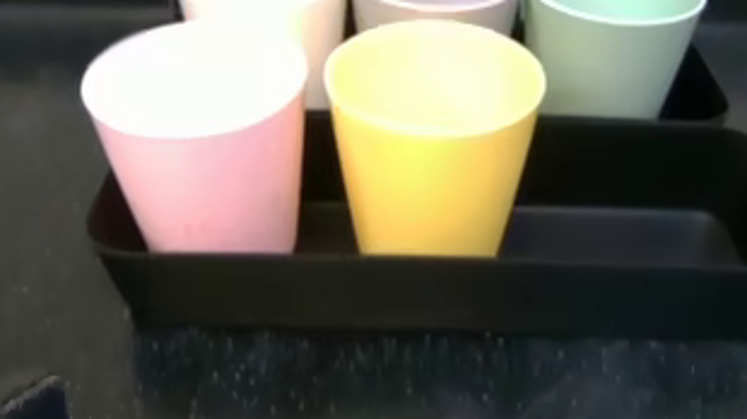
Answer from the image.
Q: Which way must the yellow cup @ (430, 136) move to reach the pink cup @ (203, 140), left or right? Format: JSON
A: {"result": "left"}
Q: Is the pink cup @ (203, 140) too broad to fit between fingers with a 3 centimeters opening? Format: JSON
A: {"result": true}
